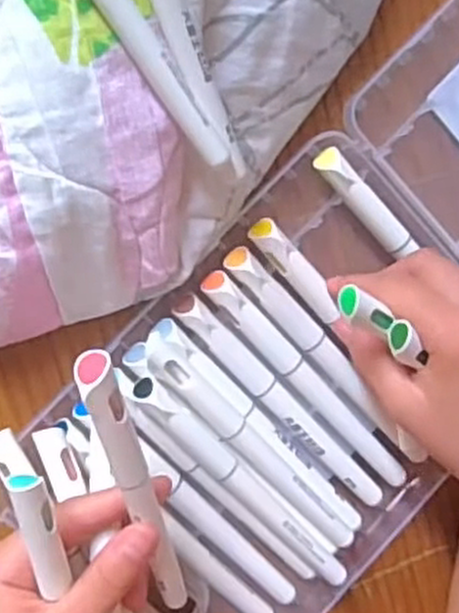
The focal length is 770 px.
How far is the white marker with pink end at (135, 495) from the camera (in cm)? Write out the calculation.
Edge pixels: (85, 351), (176, 611)
Actual span ~ 9.9 cm
Span in the image = sqrt((176 - 85)**2 + (611 - 351)**2) = 275 px
Distance = focal length * actual span / span in the image = 770 * 9.9 / 275 = 27.7 cm
